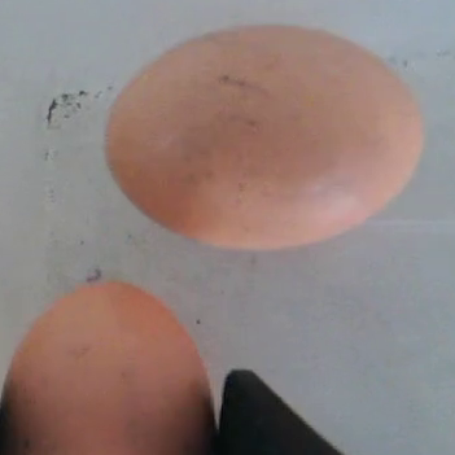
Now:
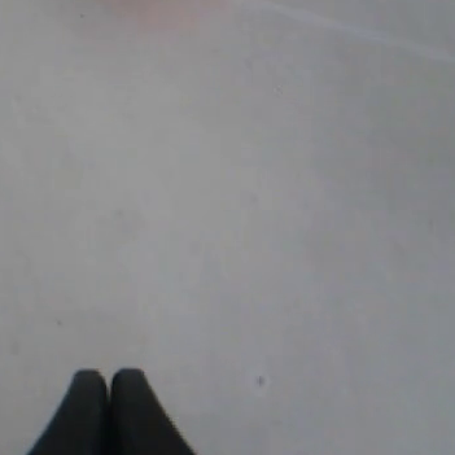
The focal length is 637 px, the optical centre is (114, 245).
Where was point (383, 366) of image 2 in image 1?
out of view
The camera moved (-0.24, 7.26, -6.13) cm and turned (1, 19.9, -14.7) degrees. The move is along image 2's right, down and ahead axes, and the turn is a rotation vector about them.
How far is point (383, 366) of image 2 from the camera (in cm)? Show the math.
Match in image 1: out of view, so can't triangulate
Depth by eye ≈ 19.9 cm
